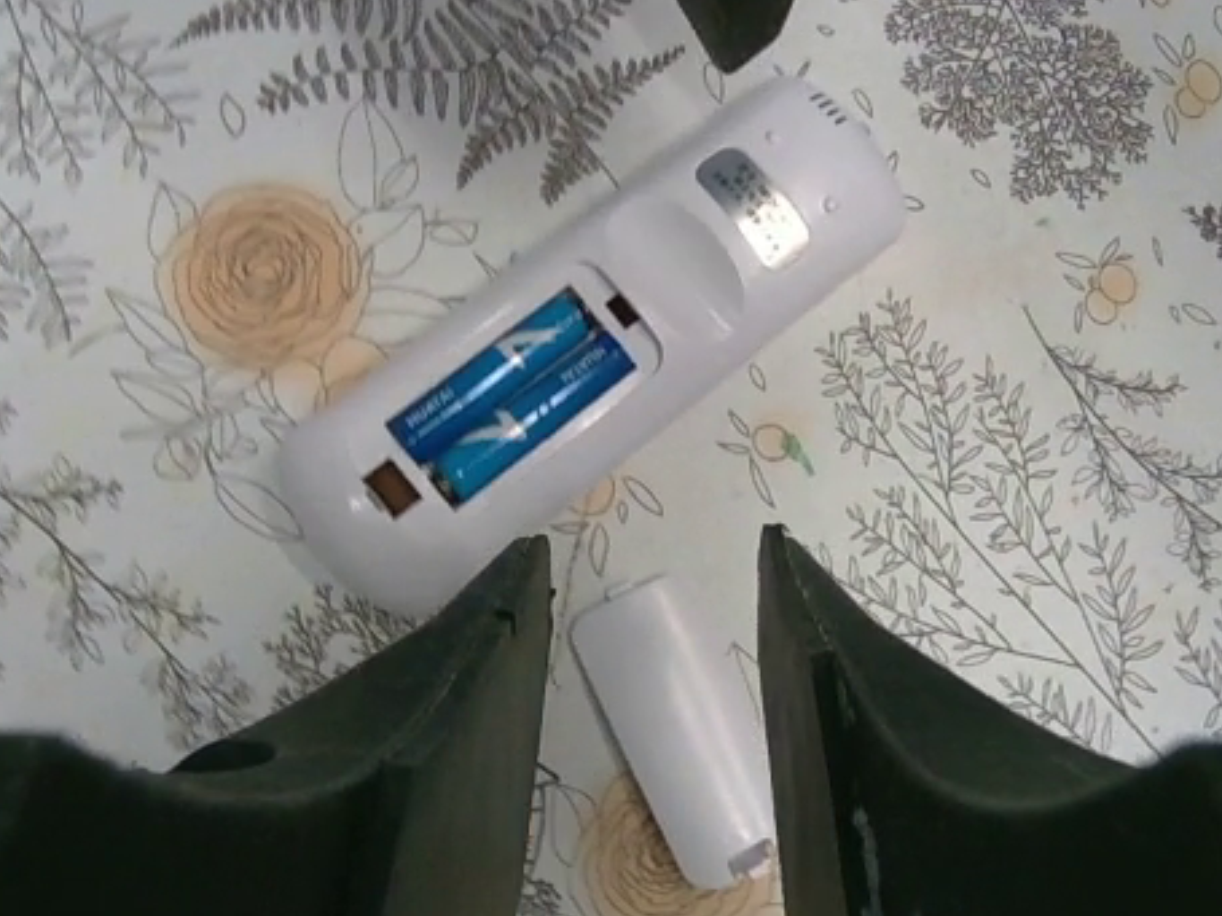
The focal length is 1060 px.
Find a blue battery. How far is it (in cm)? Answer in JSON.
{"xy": [589, 374], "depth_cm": 20.6}
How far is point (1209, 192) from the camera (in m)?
0.256
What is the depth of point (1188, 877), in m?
0.034
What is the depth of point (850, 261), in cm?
22.5
